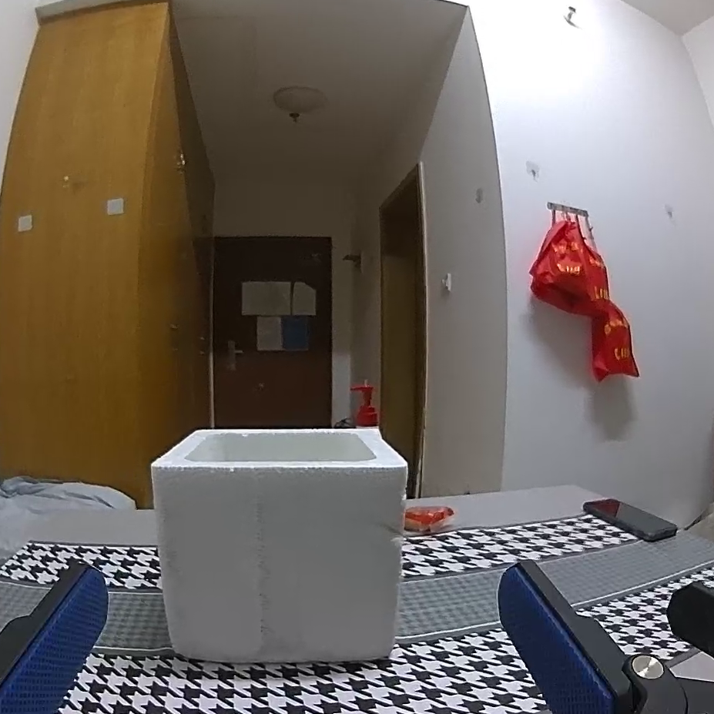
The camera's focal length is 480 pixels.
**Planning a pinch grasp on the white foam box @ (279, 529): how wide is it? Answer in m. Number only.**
0.171

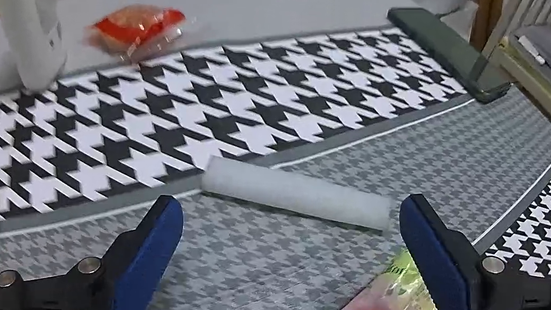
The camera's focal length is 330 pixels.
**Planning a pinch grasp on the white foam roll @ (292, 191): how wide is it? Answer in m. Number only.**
0.021

